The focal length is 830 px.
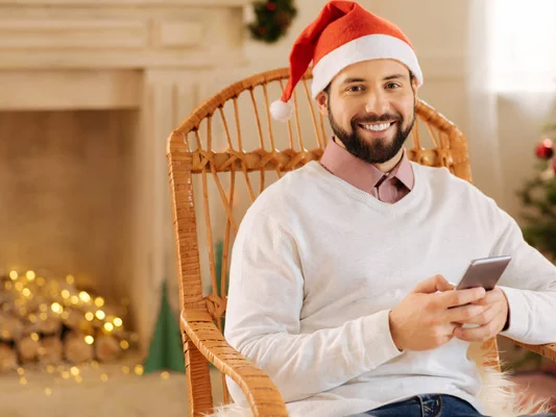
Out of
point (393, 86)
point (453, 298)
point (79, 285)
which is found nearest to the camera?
point (453, 298)

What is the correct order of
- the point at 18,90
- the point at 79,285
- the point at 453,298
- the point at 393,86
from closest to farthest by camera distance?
the point at 453,298, the point at 393,86, the point at 18,90, the point at 79,285

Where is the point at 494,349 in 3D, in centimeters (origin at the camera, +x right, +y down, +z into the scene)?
(40, 26, 152)

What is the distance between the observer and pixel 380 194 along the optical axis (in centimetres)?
137

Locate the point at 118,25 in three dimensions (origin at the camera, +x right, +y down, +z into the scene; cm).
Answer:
(-47, -54, 243)

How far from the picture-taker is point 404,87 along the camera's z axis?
136 centimetres

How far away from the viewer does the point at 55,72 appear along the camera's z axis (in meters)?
2.49

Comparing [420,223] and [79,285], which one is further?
[79,285]

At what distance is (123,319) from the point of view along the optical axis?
2.83 metres

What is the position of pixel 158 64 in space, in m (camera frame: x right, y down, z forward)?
(-0.36, -0.43, 2.46)

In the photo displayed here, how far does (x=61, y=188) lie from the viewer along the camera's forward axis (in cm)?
292

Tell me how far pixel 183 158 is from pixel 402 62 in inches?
17.3

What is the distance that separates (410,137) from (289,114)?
1.16 m

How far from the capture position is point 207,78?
8.15 feet

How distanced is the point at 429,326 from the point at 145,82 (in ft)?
5.25

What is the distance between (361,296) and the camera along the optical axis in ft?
4.18

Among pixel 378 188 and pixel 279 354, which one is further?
pixel 378 188

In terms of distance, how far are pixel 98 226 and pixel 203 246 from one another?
25.9 inches

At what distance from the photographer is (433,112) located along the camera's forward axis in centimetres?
171

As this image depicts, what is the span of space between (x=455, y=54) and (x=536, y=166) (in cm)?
44

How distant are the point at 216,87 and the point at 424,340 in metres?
1.54

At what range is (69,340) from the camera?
2579 mm
